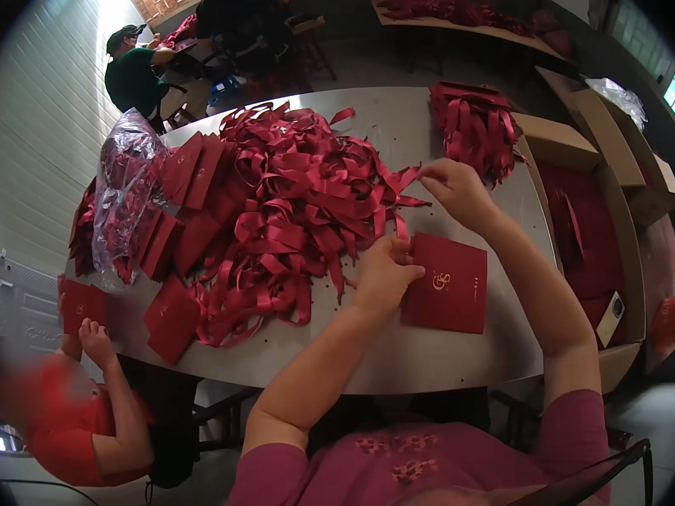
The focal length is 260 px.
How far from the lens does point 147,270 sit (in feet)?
1.467

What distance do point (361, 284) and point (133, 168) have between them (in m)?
0.635

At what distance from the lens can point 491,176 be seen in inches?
17.28

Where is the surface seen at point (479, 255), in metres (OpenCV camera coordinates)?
(0.237, 0.002, 0.387)

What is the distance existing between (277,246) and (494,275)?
362mm

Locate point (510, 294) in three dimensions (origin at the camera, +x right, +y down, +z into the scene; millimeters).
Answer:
(300, 68, 374)

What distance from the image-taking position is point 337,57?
1.606m

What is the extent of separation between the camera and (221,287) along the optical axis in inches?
16.57

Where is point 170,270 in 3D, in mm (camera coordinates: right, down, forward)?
(-346, 31, 457)

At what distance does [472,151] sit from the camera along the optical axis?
0.416m

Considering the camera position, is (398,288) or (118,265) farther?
(118,265)

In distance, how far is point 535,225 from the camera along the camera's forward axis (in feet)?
1.292

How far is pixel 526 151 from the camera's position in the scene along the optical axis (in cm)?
48.2

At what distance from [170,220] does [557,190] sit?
0.898m

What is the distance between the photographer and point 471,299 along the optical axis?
0.364m

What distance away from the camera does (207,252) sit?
0.439m

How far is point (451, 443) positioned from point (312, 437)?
211mm

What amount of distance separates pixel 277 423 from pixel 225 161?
0.449 m

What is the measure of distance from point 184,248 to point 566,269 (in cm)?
78.5
